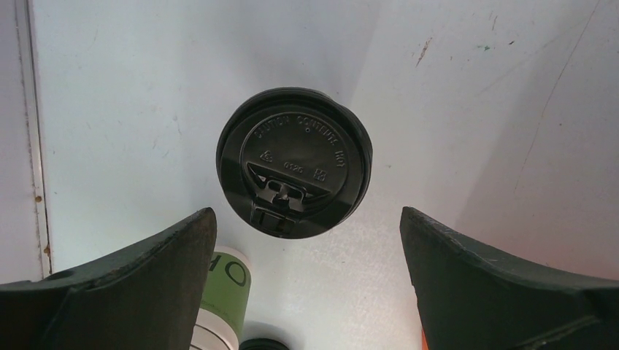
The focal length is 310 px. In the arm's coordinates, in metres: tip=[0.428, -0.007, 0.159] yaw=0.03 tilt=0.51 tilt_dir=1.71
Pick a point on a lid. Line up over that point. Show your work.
Lid: pixel (295, 145)
Going straight down, the gripper lands at: (311, 189)
Gap right in the image ≈ -0.008 m
Gap up in the image ≈ 0.026 m
Image right, in the arm's axes = (cos(yaw), sin(yaw)) = (cos(0.03), sin(0.03)) = (1.000, 0.030)
Image up, in the arm's axes = (-sin(yaw), cos(yaw)) = (-0.030, 1.000)
Move = gap right × image right + gap up × image up = -0.008 × (1.000, 0.030) + 0.026 × (-0.030, 1.000) = (-0.009, 0.026) m
Target = tip + move = (0.428, -0.007) + (-0.009, 0.026) = (0.419, 0.019) m
Distance to move = √((-0.009)² + 0.026²) = 0.028 m
Already lined up (within 0.02 m)? 0.028 ≥ 0.02, so no
